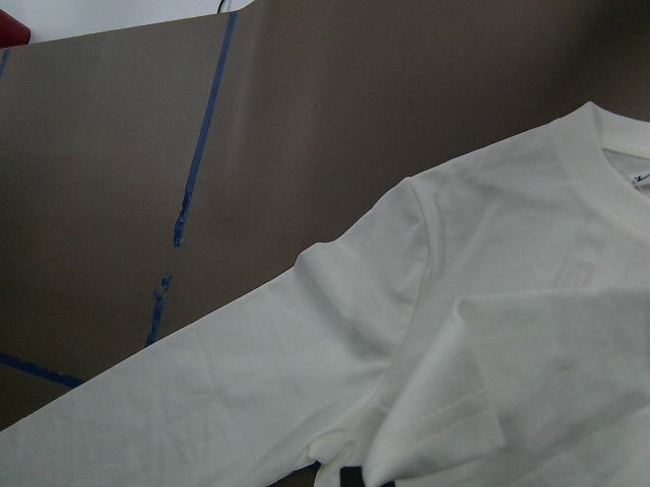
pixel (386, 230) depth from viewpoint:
35.7 centimeters
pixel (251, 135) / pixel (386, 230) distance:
16.7 centimeters
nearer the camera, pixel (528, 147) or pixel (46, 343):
pixel (528, 147)
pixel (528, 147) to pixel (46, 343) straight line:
48.1 centimeters
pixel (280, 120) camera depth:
42.6 centimeters
